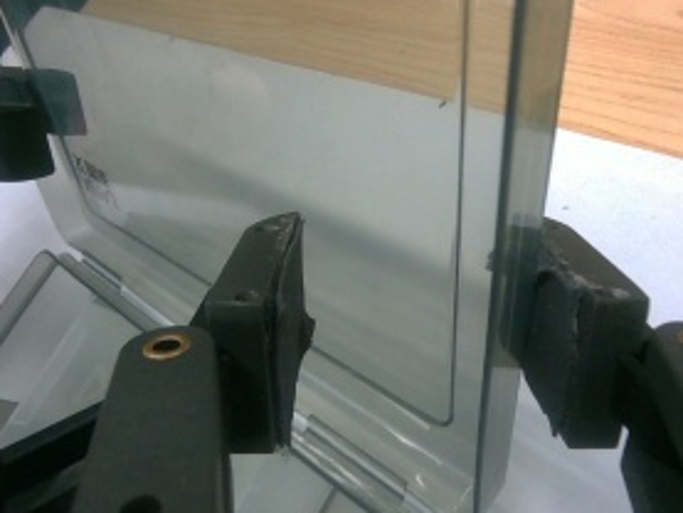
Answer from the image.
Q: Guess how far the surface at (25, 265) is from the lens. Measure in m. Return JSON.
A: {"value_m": 0.300}
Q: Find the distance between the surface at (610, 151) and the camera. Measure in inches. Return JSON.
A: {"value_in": 6.7}
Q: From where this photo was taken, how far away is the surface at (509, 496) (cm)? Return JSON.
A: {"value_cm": 14.2}
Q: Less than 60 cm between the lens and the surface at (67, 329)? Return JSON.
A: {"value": true}
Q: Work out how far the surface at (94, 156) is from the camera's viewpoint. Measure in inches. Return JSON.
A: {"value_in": 7.8}
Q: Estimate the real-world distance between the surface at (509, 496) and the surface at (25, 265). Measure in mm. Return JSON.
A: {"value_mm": 276}
